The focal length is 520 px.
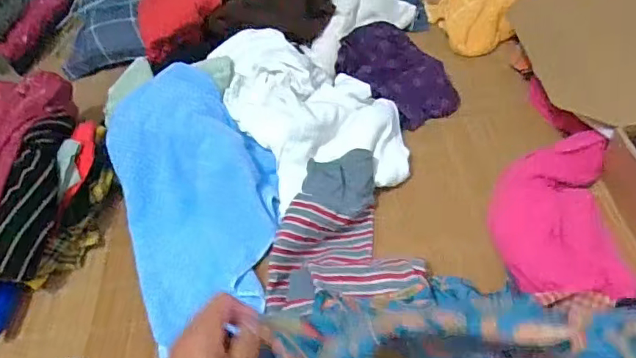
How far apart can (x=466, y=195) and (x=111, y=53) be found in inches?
26.61

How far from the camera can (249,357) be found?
378 millimetres

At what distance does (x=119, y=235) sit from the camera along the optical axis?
27.51 inches

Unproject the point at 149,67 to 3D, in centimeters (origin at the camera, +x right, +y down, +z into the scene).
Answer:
(-27.8, -18.3, 85.3)

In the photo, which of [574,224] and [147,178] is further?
[147,178]

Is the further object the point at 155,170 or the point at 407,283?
the point at 155,170

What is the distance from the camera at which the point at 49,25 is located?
99.7cm

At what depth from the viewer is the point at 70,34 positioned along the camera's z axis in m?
0.986

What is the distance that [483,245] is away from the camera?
66.0 cm

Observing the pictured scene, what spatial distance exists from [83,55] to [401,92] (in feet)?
1.942

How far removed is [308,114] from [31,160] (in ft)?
1.196

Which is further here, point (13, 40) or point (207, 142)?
point (13, 40)

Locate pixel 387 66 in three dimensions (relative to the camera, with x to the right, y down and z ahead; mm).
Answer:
(112, -182, 837)

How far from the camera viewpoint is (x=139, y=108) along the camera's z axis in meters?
0.739

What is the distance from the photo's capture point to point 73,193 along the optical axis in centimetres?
68.3

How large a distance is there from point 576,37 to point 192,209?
67.7 cm

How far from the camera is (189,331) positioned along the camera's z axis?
1.262ft

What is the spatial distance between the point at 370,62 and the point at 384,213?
0.905ft

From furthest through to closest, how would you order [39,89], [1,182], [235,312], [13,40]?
[13,40]
[39,89]
[1,182]
[235,312]

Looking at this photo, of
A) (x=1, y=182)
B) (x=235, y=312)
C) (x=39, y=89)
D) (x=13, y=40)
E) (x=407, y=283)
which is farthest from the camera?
(x=13, y=40)

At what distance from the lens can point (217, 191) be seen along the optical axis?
0.689m

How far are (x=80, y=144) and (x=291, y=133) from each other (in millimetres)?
289

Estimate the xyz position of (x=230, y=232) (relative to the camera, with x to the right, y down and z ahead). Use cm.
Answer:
(-11.4, 6.9, 67.2)
